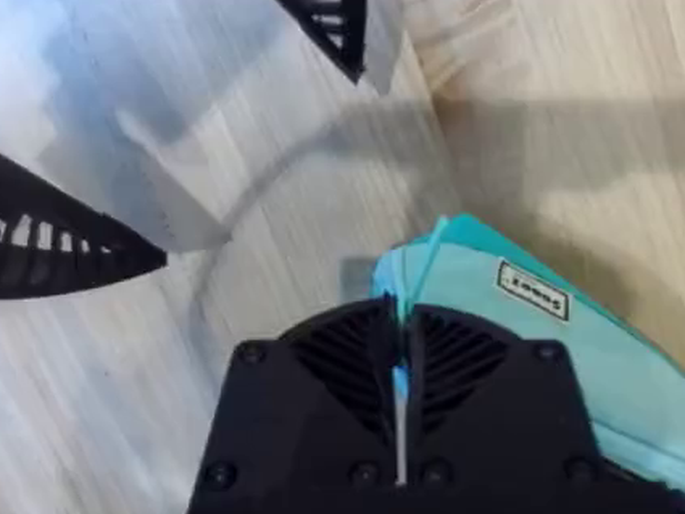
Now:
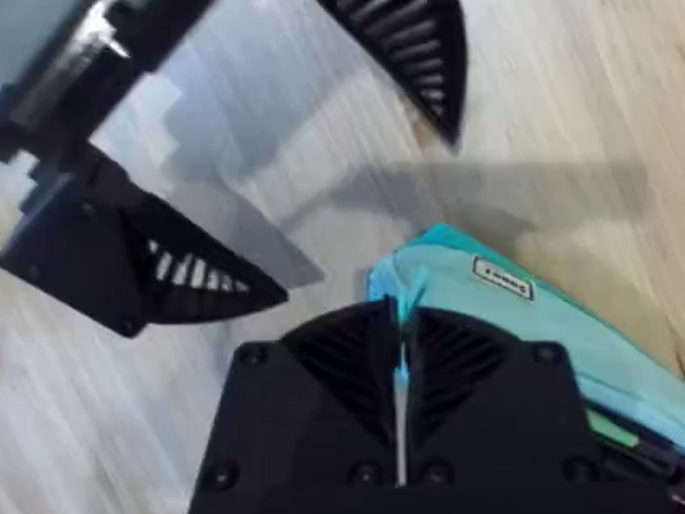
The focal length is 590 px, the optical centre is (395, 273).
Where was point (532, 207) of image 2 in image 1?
[570, 201]
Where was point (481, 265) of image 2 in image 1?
[508, 273]
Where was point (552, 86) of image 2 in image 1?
[606, 55]
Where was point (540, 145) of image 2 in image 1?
[586, 128]
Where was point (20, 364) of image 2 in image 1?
out of view
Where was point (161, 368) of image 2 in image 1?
[130, 362]
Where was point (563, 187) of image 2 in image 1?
[609, 180]
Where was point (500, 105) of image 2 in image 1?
[541, 76]
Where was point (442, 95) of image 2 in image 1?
moved
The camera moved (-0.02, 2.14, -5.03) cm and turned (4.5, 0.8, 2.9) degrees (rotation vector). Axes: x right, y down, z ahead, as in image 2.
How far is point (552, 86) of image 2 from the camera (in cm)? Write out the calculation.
Same point in image 1: (606, 55)
Lens distortion: small
Corrected for the turn = (606, 55) rotated by (-4.5, -0.8, -2.9) degrees = (582, 97)
Parallax in x = 582 - 552 = 30 px
Pixels from centre = 582 - 395 = 187 px
Depth = (focal length · move right - pixels from centre · move ahead) / parallax = (590 · (-0.02) - 187 · (-5.03)) / 30 = (-11.8 - (-940.61)) / 30 = 928.81 / 30 = 31.0 cm
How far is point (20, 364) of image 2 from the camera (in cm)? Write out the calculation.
Same point in image 1: out of view, so can't triangulate
Estimated depth ≈ 35.2 cm
